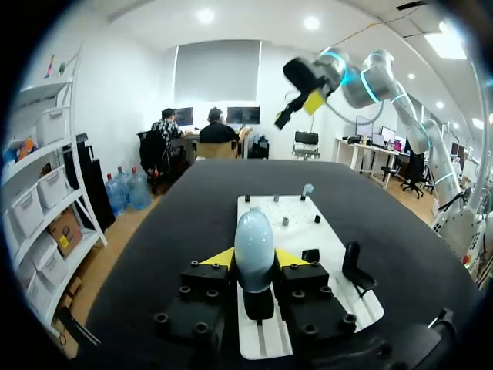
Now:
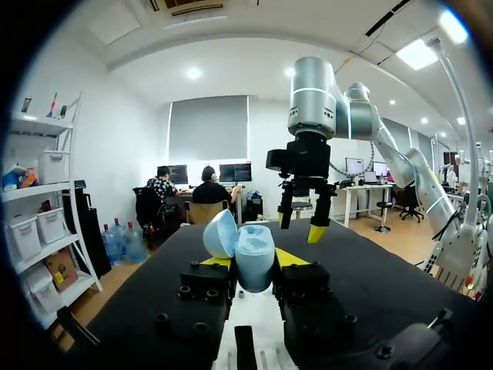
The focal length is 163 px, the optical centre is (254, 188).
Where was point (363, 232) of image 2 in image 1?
hidden
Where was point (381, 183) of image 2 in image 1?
[388, 148]
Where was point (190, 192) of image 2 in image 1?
[196, 133]
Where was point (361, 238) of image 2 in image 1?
[379, 188]
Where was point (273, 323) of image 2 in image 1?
[324, 253]
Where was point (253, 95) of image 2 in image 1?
[267, 41]
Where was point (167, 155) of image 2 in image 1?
[172, 97]
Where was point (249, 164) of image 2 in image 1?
[258, 108]
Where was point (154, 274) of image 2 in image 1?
[177, 208]
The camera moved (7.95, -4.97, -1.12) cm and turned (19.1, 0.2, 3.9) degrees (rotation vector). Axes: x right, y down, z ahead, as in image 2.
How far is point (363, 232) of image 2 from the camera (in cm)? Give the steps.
In image 1: hidden, so can't triangulate
Depth by eye ≈ 201.9 cm
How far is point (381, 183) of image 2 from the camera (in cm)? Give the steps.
In image 1: (388, 148)
Lens distortion: too large to triangulate
Depth by eye ≈ 243.9 cm
